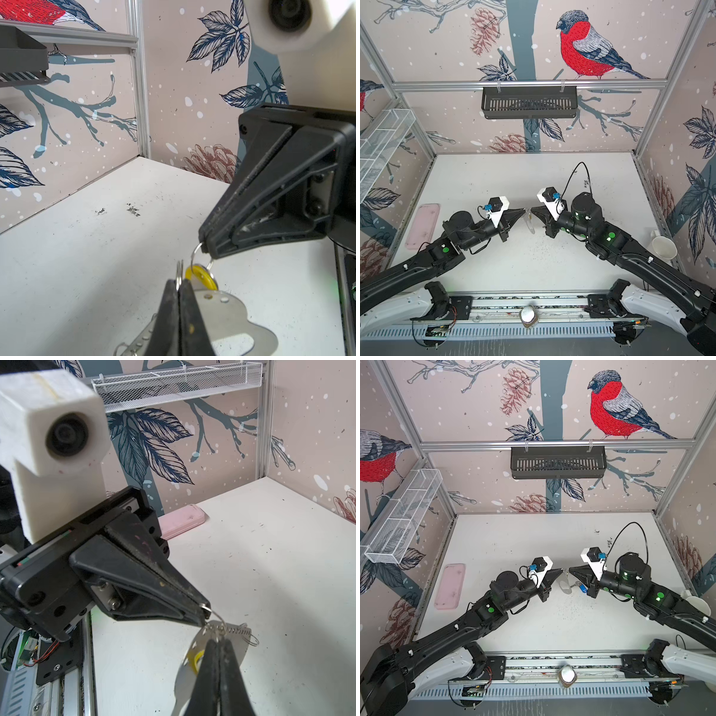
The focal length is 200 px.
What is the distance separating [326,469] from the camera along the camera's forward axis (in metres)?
0.553

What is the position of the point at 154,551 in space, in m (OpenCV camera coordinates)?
(-0.013, 0.008, 0.129)

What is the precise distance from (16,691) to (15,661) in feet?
0.186

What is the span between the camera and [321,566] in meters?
0.419

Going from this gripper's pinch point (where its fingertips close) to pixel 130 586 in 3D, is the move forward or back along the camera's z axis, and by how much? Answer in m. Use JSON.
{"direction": "forward", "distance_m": 0.031}

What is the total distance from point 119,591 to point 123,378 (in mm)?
559

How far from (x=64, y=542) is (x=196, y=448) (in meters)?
0.663

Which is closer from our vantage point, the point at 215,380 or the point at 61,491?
the point at 61,491

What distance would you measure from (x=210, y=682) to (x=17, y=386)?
11.3 centimetres

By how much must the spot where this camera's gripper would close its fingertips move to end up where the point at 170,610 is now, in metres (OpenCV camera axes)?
(-0.022, -0.007, 0.036)

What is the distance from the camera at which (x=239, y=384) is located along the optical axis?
0.582 meters

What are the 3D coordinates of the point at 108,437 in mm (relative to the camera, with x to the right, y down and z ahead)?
(-32, -46, 106)

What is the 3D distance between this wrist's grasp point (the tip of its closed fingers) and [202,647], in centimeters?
1.4

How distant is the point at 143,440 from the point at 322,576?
614 mm

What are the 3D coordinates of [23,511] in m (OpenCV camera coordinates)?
(-0.074, -0.013, 0.118)

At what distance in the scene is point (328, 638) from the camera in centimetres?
31.6

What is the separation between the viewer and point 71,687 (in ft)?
1.277

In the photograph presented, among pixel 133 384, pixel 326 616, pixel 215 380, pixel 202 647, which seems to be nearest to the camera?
pixel 202 647

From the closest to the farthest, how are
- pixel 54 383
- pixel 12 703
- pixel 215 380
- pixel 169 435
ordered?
pixel 54 383 → pixel 12 703 → pixel 215 380 → pixel 169 435

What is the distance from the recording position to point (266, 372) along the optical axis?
2.033 ft

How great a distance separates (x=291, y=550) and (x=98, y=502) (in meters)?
0.479

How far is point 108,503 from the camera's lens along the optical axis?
15.7 cm

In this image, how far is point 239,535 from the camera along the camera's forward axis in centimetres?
56.4

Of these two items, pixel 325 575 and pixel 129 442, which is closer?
pixel 325 575

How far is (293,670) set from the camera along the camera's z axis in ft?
0.990

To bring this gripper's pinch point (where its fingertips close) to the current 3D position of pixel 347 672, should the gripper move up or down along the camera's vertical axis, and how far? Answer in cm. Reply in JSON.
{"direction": "down", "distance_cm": 15.5}

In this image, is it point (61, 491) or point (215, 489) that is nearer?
point (61, 491)
